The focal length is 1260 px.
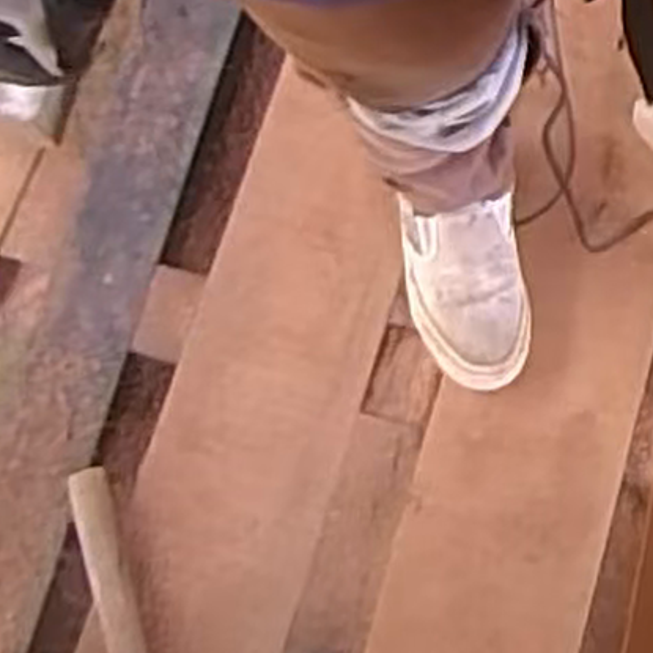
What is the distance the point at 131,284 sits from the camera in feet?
4.39

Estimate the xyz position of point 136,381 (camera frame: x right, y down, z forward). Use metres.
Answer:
(-0.212, 0.063, 1.457)

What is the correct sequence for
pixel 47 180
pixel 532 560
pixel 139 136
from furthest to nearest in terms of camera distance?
pixel 47 180, pixel 139 136, pixel 532 560

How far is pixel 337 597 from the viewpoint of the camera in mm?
2066

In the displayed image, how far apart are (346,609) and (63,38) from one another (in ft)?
5.10

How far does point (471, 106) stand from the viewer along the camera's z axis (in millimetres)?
791

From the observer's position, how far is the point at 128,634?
1216mm

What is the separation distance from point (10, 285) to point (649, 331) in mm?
727

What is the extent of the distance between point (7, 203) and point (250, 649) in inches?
23.79

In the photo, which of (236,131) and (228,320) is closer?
(228,320)

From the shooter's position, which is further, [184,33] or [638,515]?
[184,33]

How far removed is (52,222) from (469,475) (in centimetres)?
60.4

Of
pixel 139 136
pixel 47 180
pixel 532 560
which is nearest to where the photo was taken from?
pixel 532 560

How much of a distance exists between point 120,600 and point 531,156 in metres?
0.58

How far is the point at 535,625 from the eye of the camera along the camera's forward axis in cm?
116.5

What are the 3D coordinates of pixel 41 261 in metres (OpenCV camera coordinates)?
(-0.322, -0.073, 1.493)

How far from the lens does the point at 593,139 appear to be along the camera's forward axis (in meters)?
1.23

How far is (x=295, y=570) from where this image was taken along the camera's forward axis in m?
1.23

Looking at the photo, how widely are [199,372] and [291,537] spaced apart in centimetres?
18.9

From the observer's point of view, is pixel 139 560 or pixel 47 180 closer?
pixel 139 560

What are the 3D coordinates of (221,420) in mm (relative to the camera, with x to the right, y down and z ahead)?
(-102, 93, 1257)

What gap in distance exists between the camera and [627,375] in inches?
47.19

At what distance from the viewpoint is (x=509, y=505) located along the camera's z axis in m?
1.19
